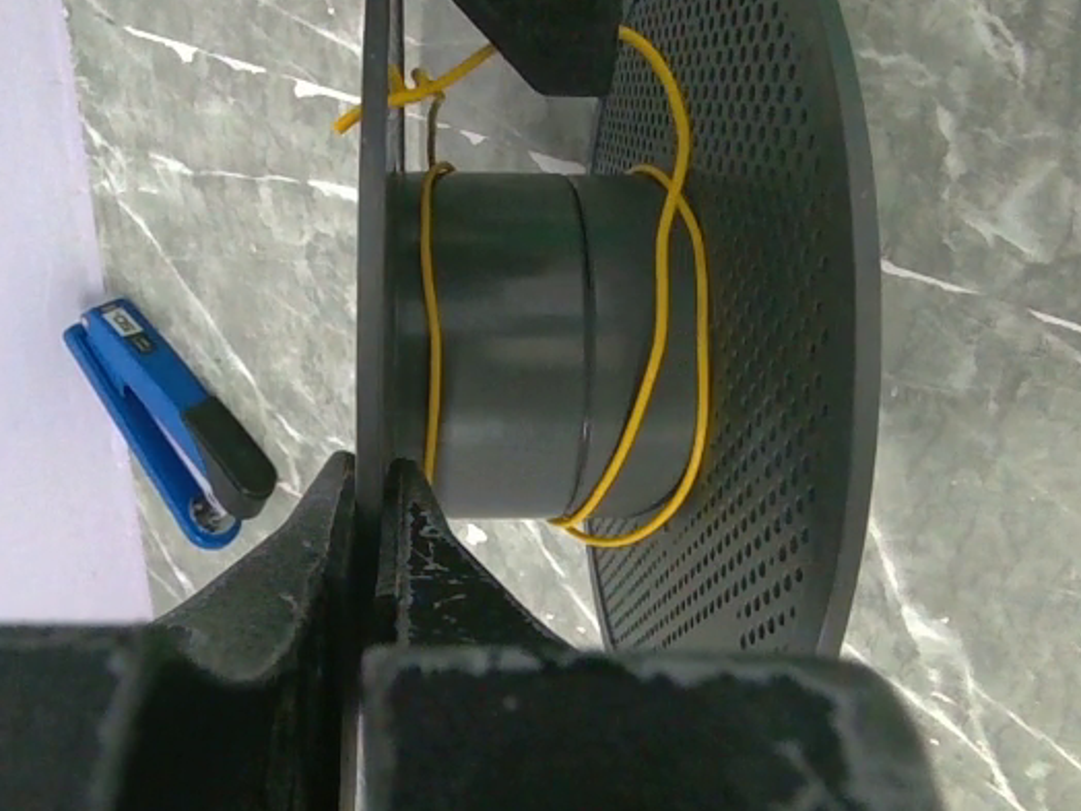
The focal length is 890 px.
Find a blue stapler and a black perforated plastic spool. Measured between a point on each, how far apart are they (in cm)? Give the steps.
Blue stapler: pixel (205, 463), depth ≈ 47.9 cm
Black perforated plastic spool: pixel (733, 582), depth ≈ 15.3 cm
Offset across the image ≈ 16.9 cm
Depth offset = 47.9 - 15.3 = 32.6 cm
Straight-line distance = sqrt(offset across the image^2 + depth offset^2) = sqrt(16.9^2 + 32.6^2) = 36.7 cm
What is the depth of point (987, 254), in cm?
23.2
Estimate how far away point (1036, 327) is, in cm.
23.2
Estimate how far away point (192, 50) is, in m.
0.392
